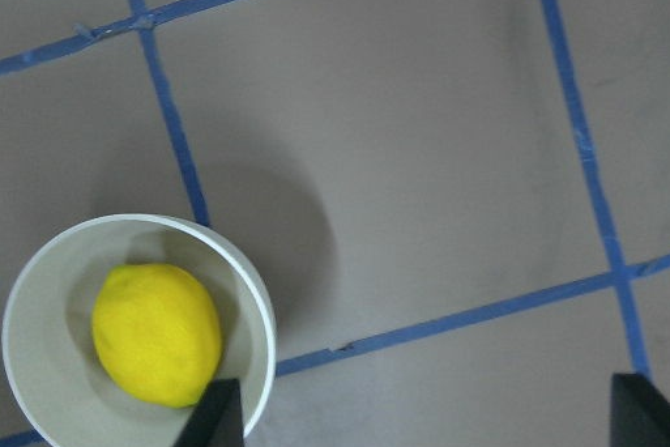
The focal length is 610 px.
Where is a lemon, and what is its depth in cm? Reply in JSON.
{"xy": [156, 328], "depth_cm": 35.2}
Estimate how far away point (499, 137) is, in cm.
37.4
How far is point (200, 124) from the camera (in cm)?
38.1
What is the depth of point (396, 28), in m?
0.369
